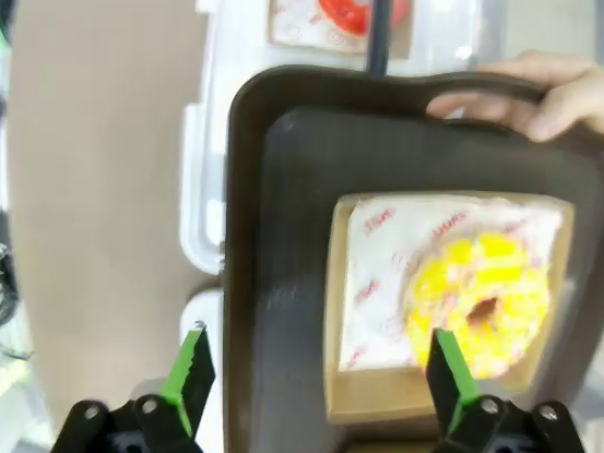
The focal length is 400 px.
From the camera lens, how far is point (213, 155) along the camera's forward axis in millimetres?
412

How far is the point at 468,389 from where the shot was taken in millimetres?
97

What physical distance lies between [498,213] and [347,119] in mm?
106

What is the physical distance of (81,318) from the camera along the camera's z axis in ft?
1.51

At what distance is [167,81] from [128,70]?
4.9cm

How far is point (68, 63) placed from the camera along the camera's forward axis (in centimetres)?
37.1

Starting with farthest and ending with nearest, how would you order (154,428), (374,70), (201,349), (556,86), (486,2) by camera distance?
(486,2)
(374,70)
(556,86)
(201,349)
(154,428)

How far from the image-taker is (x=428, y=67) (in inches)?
15.72

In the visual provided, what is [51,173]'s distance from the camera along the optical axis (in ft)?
1.33

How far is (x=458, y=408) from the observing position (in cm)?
9.3

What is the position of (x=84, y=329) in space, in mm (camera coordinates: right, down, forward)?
(-292, 137, 466)

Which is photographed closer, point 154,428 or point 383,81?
point 154,428

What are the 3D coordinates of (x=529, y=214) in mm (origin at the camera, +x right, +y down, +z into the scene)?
(143, -8, 221)

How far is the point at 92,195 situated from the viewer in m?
0.42

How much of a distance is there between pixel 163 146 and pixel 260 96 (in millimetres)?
267

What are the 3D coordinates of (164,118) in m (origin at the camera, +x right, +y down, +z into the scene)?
(-0.150, -0.118, 0.404)

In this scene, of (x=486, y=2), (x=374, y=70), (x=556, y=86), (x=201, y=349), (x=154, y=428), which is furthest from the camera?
(x=486, y=2)

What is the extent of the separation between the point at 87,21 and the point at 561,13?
61.2 centimetres

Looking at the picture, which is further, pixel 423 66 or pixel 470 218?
pixel 423 66

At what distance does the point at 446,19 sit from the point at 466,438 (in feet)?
1.44

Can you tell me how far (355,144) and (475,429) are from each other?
174 mm

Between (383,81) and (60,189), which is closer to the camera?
(383,81)

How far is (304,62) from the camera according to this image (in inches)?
15.34
